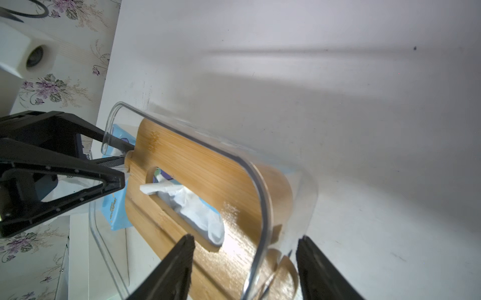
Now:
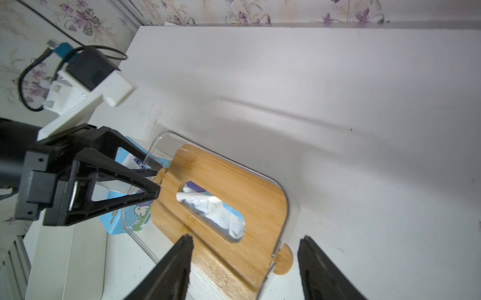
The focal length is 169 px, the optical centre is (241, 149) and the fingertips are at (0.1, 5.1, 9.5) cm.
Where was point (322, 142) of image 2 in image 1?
[356, 83]
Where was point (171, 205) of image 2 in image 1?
[140, 199]
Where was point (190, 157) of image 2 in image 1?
[152, 134]
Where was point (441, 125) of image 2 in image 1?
out of view
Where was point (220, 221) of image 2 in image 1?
[197, 220]
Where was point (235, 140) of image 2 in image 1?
[229, 105]
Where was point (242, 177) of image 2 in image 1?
[214, 159]
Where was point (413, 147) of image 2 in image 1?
out of view
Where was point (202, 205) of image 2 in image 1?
[179, 196]
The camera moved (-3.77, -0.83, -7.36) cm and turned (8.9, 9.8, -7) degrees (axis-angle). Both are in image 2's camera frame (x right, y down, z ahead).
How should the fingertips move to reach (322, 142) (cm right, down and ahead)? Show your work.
Match in image 1: (356, 83)
Lens distortion: small, but non-square pixels can throw off triangulation
Estimated depth ≈ 23.8 cm
Right of the camera = (x − centre x) × depth ÷ focal length = (322 − 241) × 23.8 ÷ 169 = 11.4 cm
Down from the camera = (y − centre y) × depth ÷ focal length = (142 − 149) × 23.8 ÷ 169 = -1.0 cm
Offset = (right, down, depth) − fingertips = (11.4, -1.0, 23.8) − (0.1, 5.1, 9.5) = (11.3, -6.1, 14.3) cm
Between the fingers? no
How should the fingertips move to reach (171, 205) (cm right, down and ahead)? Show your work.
Match in image 1: (140, 199)
Lens distortion: small
With the camera's turn undone = (140, 199) rotated by (-8.9, -9.8, 7) degrees = (79, 221)
Shift in x = 79 − 171 = -92 px
Pixels from centre = 79 − 241 = -162 px
Depth = (focal length × move right − pixels from centre × move ahead) ÷ shift = (169 × (-3.77) − (-162) × (-7.36)) ÷ (-92) = (-637.13 − 1192.32) ÷ (-92) = -1829.45 ÷ (-92) = 19.9 cm
Right of the camera ≈ -8.3 cm
Down from the camera ≈ 6.2 cm
Offset = (right, down, depth) − fingertips = (-8.3, 6.2, 19.9) − (0.1, 5.1, 9.5) = (-8.4, 1.1, 10.4) cm
Between the fingers? no
